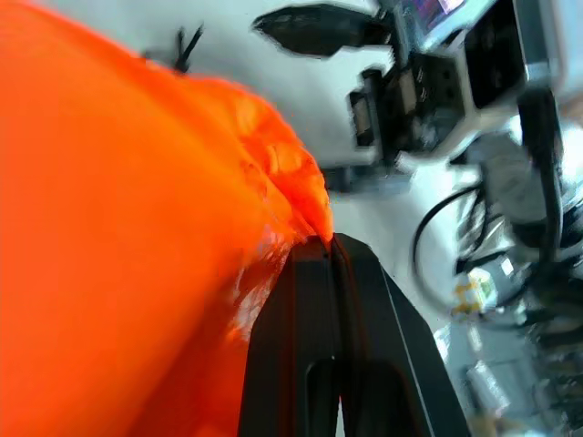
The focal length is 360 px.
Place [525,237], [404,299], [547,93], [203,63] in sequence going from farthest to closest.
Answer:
[525,237], [203,63], [547,93], [404,299]

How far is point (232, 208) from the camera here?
9.5 cm

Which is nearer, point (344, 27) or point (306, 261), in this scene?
point (306, 261)

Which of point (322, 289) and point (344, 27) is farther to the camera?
point (344, 27)

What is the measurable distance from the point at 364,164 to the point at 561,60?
0.316 feet

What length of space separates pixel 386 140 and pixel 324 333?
0.525 feet

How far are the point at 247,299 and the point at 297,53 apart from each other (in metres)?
0.16

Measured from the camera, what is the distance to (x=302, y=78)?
267 millimetres

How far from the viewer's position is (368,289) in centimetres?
6.8

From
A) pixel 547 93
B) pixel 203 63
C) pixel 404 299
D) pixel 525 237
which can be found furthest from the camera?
pixel 525 237

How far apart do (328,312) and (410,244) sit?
10.00 inches

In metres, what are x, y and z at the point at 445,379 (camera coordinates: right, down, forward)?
(0.025, 0.025, 0.057)

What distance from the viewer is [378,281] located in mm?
71

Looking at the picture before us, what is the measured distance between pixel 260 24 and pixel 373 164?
0.311 ft

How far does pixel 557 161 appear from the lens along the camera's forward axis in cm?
15.9

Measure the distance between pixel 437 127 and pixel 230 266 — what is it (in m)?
0.14

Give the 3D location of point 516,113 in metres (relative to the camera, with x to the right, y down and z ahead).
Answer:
(0.096, -0.046, 0.153)

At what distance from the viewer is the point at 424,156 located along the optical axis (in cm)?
19.9

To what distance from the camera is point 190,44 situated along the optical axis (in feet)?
0.61

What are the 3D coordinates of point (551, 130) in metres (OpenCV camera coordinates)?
(0.105, -0.037, 0.144)

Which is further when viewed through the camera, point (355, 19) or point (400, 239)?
point (400, 239)

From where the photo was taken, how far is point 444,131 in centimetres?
18.0

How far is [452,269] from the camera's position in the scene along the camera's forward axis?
1.164 feet
